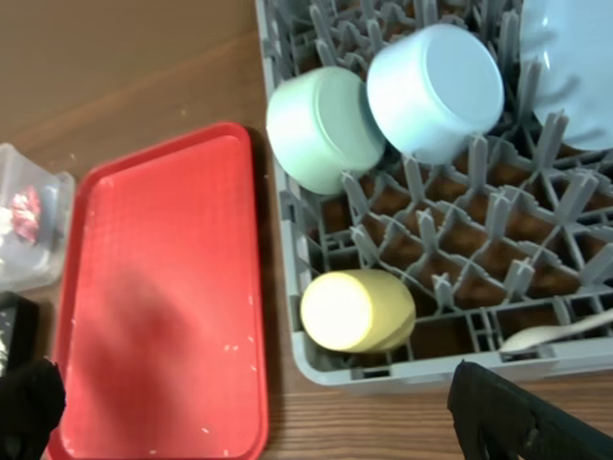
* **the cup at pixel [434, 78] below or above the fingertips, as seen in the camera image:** Above.
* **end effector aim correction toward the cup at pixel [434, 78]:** 13.9 centimetres right, then 4.4 centimetres up.
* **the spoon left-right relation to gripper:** Right.
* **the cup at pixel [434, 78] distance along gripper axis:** 27.0 centimetres.
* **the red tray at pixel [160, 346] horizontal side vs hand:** Left.
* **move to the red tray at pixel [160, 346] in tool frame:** 11.2 centimetres left, then 25.7 centimetres down, then 31.3 centimetres forward.
